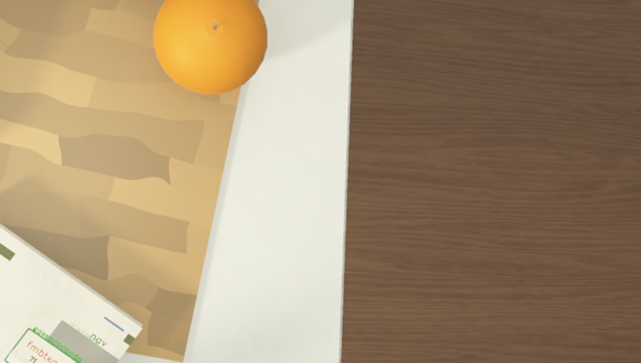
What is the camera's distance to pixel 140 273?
1.992 ft

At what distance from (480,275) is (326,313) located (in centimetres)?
74.1

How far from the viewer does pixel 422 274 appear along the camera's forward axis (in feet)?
4.329

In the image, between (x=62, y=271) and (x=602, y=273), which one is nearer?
(x=62, y=271)

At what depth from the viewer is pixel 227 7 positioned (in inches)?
21.93

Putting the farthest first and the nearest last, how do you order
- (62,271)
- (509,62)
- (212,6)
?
(509,62)
(62,271)
(212,6)

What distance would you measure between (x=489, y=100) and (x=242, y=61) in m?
0.834

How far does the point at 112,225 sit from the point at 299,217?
12.5 centimetres

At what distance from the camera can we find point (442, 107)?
1331 millimetres

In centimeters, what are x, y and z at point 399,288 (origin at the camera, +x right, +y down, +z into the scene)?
(11.3, 15.3, 131.3)

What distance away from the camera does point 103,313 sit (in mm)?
584

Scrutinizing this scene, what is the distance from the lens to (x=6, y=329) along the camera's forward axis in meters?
0.573

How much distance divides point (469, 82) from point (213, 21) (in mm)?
836

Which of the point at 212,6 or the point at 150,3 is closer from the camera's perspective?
the point at 212,6

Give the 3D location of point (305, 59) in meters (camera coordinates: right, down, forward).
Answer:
(-0.010, -0.084, 0.633)

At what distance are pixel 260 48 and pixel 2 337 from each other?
0.793 ft

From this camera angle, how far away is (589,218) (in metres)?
1.367

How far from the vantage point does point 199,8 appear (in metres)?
0.554

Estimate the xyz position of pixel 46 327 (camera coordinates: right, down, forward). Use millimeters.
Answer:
(-172, 92, 578)

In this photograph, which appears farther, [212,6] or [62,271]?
[62,271]

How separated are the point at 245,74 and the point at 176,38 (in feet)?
0.158

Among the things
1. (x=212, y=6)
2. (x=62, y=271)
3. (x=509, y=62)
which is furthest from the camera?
(x=509, y=62)

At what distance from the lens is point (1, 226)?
0.591 meters
